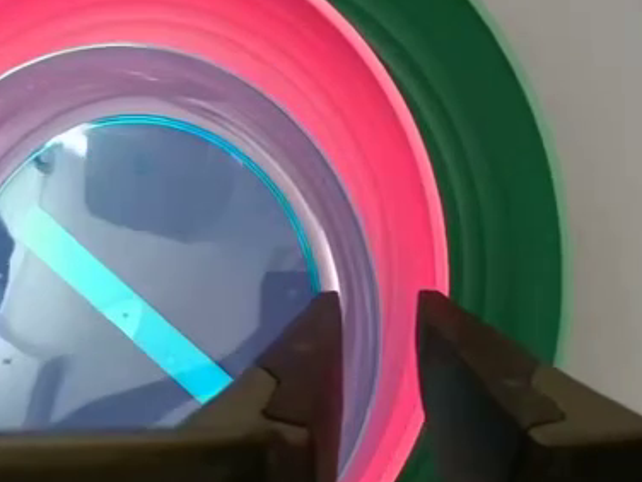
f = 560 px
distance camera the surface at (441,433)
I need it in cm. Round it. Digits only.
9
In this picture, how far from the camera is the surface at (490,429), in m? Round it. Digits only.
0.07
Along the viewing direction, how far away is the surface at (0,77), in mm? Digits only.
171
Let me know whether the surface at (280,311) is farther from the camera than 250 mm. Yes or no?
No
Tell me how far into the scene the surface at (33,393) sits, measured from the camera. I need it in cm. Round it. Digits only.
18
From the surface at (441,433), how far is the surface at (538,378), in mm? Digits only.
26
